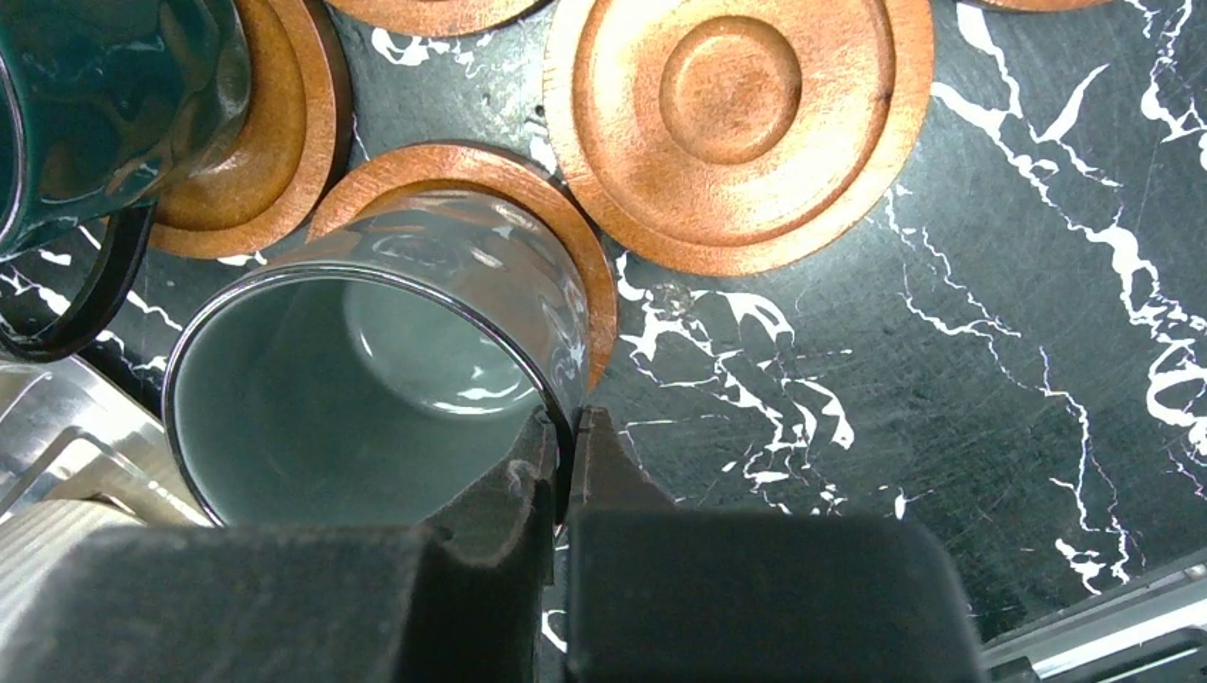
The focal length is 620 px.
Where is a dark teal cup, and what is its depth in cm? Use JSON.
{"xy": [123, 70], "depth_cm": 13.1}
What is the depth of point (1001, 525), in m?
0.245
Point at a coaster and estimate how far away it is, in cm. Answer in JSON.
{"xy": [735, 107], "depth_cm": 18.2}
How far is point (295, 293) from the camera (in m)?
0.153
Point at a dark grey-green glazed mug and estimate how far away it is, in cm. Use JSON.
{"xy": [366, 366], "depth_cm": 18.3}
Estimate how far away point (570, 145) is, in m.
0.186
